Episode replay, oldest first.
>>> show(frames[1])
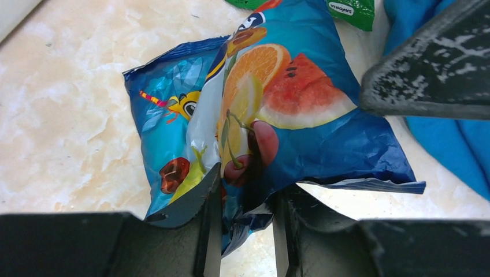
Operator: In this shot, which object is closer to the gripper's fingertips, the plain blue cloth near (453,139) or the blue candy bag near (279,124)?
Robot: The blue candy bag.
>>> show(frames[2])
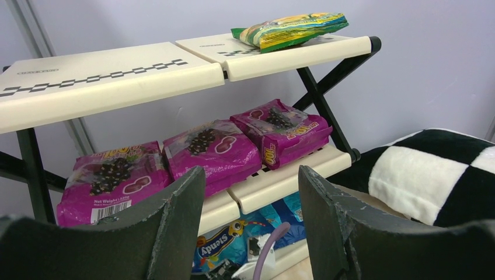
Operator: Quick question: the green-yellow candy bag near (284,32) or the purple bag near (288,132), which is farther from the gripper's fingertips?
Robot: The purple bag.
